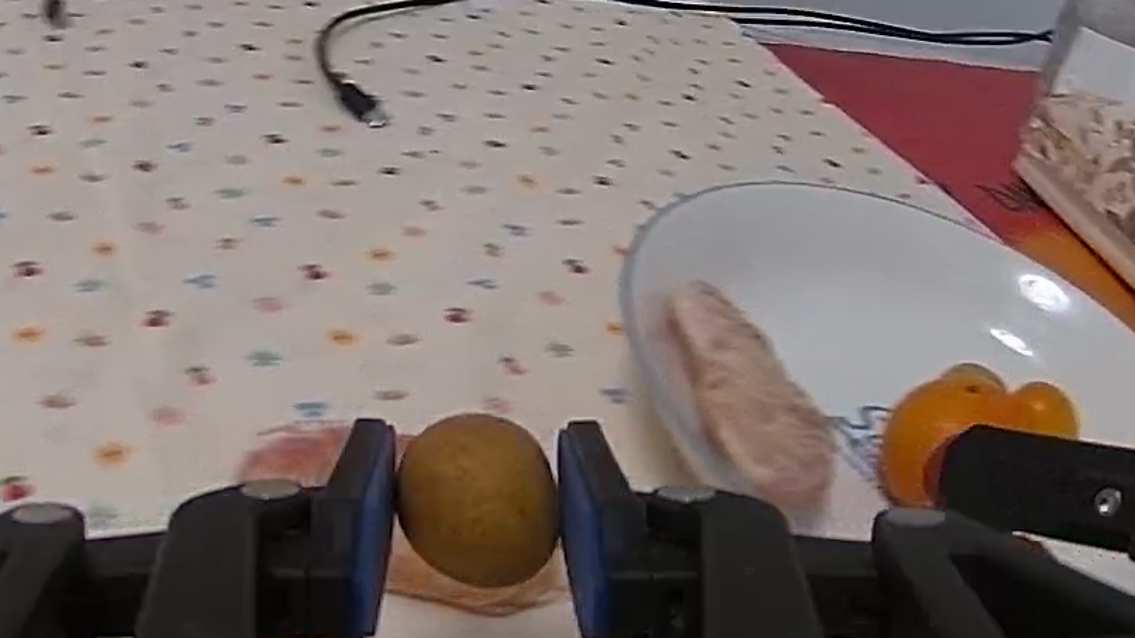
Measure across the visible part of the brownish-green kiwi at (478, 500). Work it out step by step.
Physical size ~ 2.4 cm
Opposite edges: (478, 414), (478, 589)
Size in the image = 589 - 414 = 175 px
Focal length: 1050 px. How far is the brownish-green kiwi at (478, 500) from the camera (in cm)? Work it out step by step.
Depth = focal length * physical size / size in the image = 1050 * 2.4 / 175 = 14.4 cm
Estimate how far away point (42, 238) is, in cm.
30.0
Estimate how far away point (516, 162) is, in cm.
40.7
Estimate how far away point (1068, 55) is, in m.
0.541
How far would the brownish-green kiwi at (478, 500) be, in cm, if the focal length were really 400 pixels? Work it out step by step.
Depth = focal length * physical size / size in the image = 400 * 2.4 / 175 = 5.5 cm
